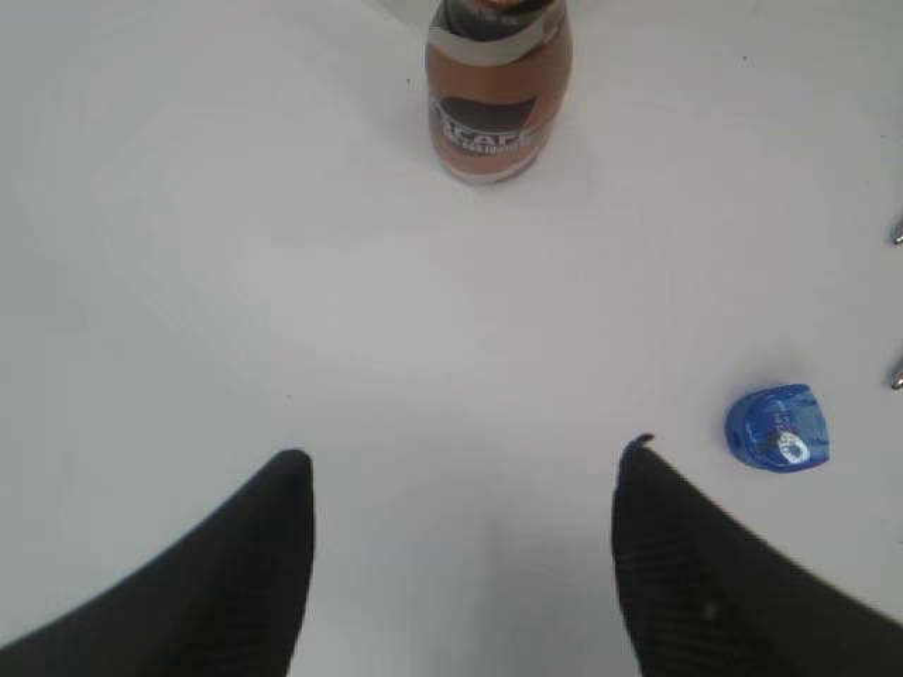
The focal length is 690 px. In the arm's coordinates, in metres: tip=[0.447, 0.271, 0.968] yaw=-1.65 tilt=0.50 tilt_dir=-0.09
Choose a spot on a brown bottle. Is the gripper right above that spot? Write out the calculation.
Brown bottle: pixel (497, 52)
Where the gripper would land: (455, 440)
Offset right in the image ≈ 0.012 m
Offset up in the image ≈ 0.131 m
Image right, in the arm's axes = (cos(yaw), sin(yaw)) = (cos(-1.65), sin(-1.65)) = (-0.079, -0.997)
Image up, in the arm's axes = (-sin(yaw), cos(yaw)) = (0.997, -0.079)
Move = offset right × image right + offset up × image up = 0.012 × (-0.079, -0.997) + 0.131 × (0.997, -0.079) = (0.130, -0.022) m
Target = tip + move = (0.447, 0.271) + (0.130, -0.022) = (0.577, 0.249) m
Distance to move = √(0.130² + (-0.022)²) = 0.132 m
Lined up (within 0.02 m)? 0.132 ≥ 0.02, so no
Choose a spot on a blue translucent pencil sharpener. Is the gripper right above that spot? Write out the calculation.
Blue translucent pencil sharpener: pixel (776, 429)
Where the gripper would land: (455, 440)
Offset right in the image ≈ 0.140 m
Offset up in the image ≈ 0.006 m
Image right, in the arm's axes = (cos(yaw), sin(yaw)) = (cos(-1.65), sin(-1.65)) = (-0.079, -0.997)
Image up, in the arm's axes = (-sin(yaw), cos(yaw)) = (0.997, -0.079)
Move = offset right × image right + offset up × image up = 0.140 × (-0.079, -0.997) + 0.006 × (0.997, -0.079) = (-0.005, -0.140) m
Target = tip + move = (0.447, 0.271) + (-0.005, -0.140) = (0.442, 0.131) m
Distance to move = √((-0.005)² + (-0.140)²) = 0.140 m
Lined up (within 0.02 m)? 0.140 ≥ 0.02, so no
